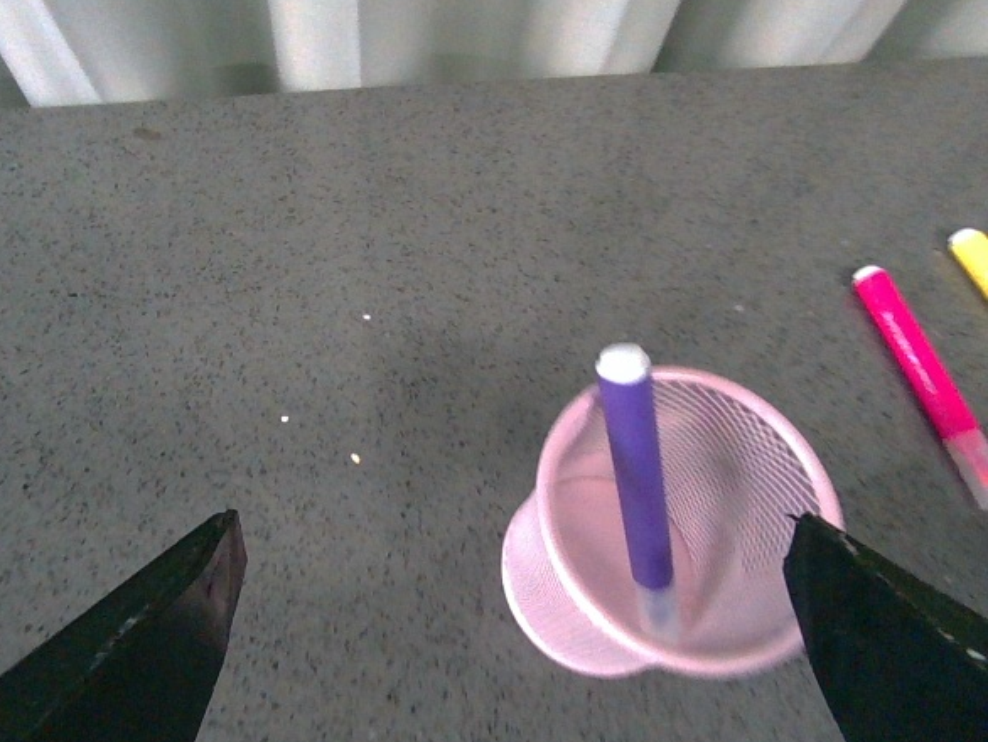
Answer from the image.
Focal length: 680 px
If I put my fingers on the right side of the pink pen @ (941, 398), from the camera's view, are they between the pink pen @ (941, 398) and the purple pen @ (622, 368)?
no
If a ripple spread out evenly in all directions from the camera, which object would it pass first, the purple pen @ (622, 368) or the pink pen @ (941, 398)?
the purple pen
Which way, right or left, would the pink pen @ (941, 398) travel in the picture if someone kicked it straight away from the purple pen @ (622, 368)?
right
